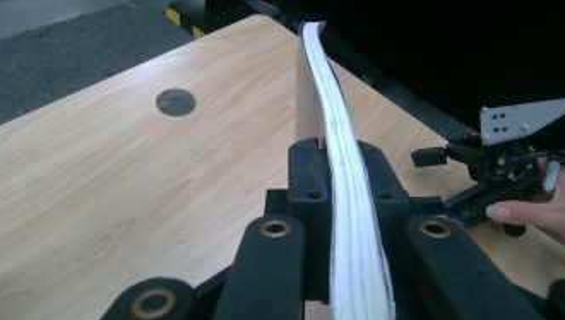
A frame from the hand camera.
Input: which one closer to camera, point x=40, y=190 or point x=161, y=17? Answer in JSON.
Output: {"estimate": "point x=40, y=190"}
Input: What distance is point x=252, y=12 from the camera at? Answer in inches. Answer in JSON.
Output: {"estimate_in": 65.1}
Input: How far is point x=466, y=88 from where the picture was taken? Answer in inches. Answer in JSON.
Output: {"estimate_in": 44.9}
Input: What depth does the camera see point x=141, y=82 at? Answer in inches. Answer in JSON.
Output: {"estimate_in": 19.2}
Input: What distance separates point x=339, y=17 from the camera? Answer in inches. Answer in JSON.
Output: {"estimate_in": 55.9}
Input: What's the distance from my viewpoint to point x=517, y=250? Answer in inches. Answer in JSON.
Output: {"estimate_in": 17.5}
